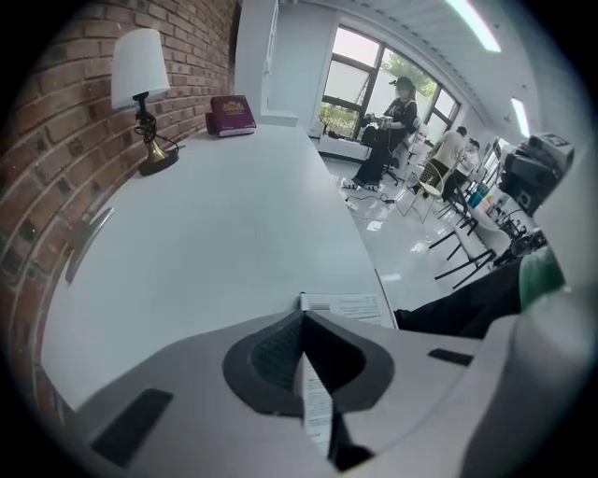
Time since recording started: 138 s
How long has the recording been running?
138 s

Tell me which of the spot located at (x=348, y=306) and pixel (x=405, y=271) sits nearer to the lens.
The spot located at (x=348, y=306) is closer to the camera.

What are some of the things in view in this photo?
Table lamp, purple box or book, white table, brick wall, windows, chairs, people, papers

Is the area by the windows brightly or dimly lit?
Brightly lit

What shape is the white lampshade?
It is a slightly tapered cylinder, narrower at the top.

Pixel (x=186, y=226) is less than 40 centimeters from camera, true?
Yes.

